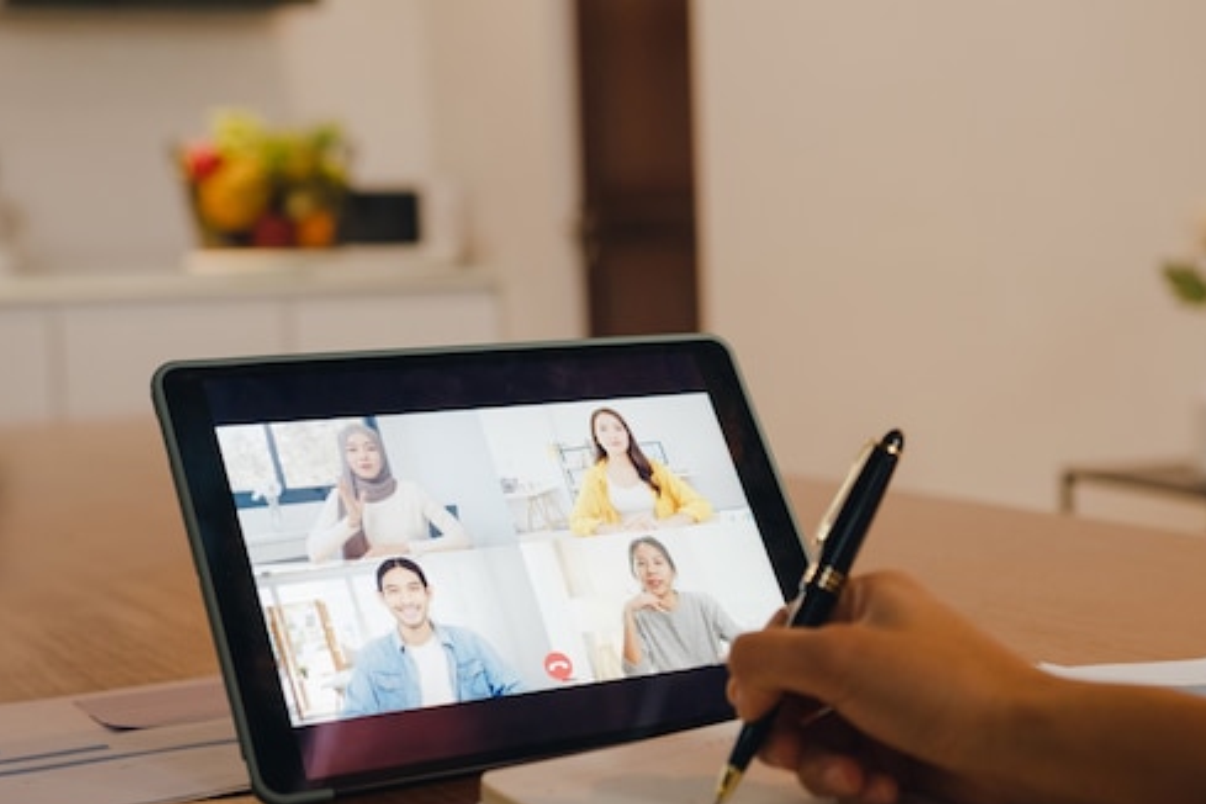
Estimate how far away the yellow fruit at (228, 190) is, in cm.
455.1
